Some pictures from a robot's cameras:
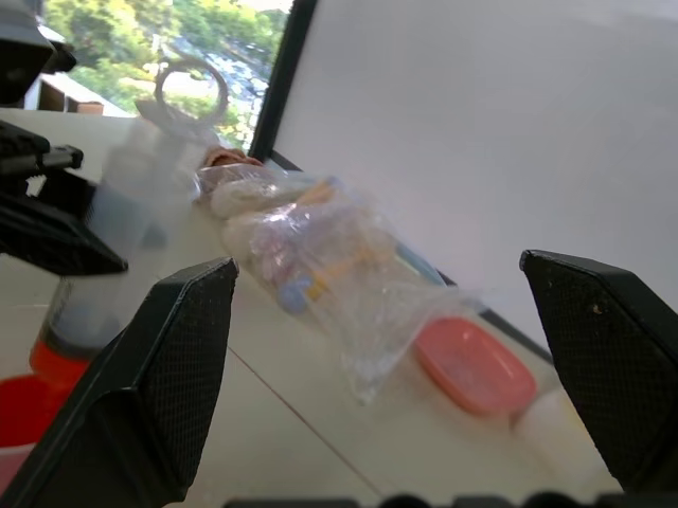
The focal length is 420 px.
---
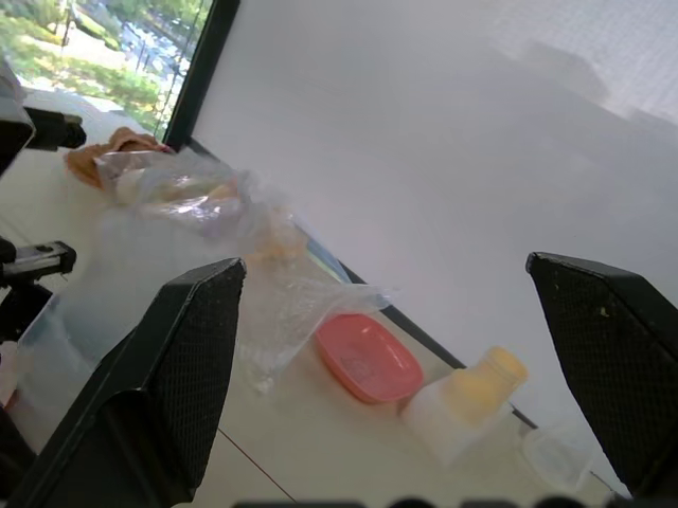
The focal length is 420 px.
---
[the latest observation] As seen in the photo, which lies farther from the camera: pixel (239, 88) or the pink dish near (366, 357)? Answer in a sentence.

Pixel (239, 88), it's more distant.

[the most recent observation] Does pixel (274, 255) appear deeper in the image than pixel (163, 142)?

no

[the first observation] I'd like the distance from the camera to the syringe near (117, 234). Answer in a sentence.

The depth is 0.197 m.

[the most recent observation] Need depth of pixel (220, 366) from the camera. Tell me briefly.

Around 0.083 m.

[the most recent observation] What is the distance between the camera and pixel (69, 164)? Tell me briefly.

Roughly 0.509 m from the viewpoint.

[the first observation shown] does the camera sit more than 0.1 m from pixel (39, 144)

yes

